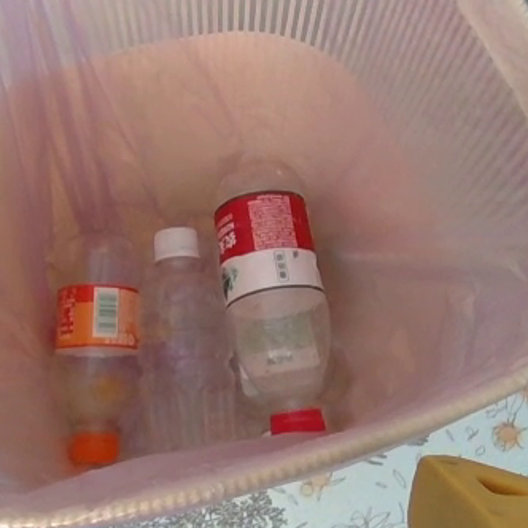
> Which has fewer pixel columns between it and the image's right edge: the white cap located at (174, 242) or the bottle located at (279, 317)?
the bottle
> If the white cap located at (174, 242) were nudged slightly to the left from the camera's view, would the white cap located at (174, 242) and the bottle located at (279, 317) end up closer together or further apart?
further apart
